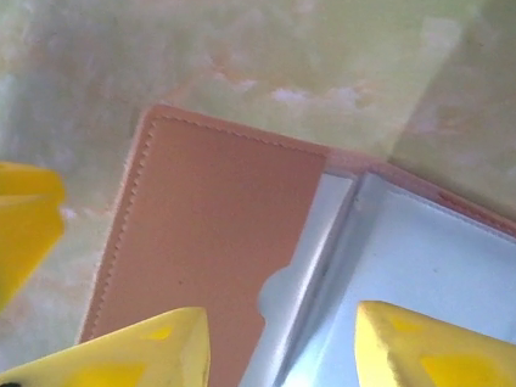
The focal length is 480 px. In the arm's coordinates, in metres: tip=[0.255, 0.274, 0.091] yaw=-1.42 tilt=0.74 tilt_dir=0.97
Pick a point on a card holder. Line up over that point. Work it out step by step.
Card holder: pixel (220, 239)
Going straight down, the gripper lands at: (405, 259)
Gap right in the image ≈ -0.042 m
Gap up in the image ≈ 0.009 m
Image right, in the arm's axes = (cos(yaw), sin(yaw)) = (cos(-1.42), sin(-1.42)) = (0.150, -0.989)
Image up, in the arm's axes = (-sin(yaw), cos(yaw)) = (0.989, 0.150)
Move = gap right × image right + gap up × image up = -0.042 × (0.150, -0.989) + 0.009 × (0.989, 0.150) = (0.003, 0.043) m
New position = tip + move = (0.255, 0.274) + (0.003, 0.043) = (0.258, 0.317) m
Distance to move = √(0.003² + 0.043²) = 0.043 m
Lined up before the move (within 0.02 m)? 0.043 ≥ 0.02, so no
